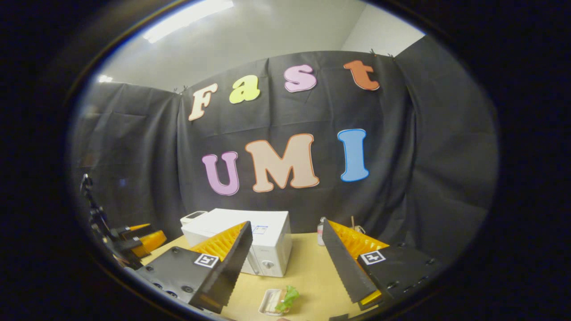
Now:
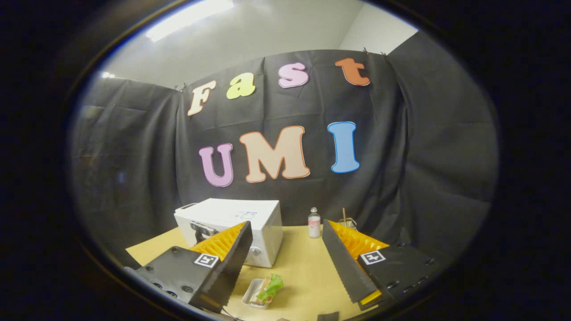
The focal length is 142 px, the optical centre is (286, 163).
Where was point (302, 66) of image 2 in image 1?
[309, 68]
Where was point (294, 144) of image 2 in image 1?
[303, 152]
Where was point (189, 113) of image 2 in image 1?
[190, 118]
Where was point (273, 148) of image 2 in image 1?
[281, 157]
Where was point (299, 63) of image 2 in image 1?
[306, 66]
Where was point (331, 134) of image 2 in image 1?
[341, 142]
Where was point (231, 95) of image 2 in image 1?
[234, 99]
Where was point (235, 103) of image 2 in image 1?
[239, 108]
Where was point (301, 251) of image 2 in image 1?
[311, 260]
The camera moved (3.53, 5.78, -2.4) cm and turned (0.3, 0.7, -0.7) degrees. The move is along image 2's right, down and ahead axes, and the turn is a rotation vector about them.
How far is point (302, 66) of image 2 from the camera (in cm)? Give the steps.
Same point in image 1: (309, 68)
Lens distortion: too large to triangulate
Depth ≈ 69.8 cm
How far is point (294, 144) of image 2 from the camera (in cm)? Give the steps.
Same point in image 1: (303, 152)
Lens distortion: small
Without the rotation = (303, 152) rotated by (-0.3, -0.7, 0.7) degrees = (301, 153)
Shift in y = 153 - 144 = 9 px, too small to triangulate
Depth ≈ 74.0 cm
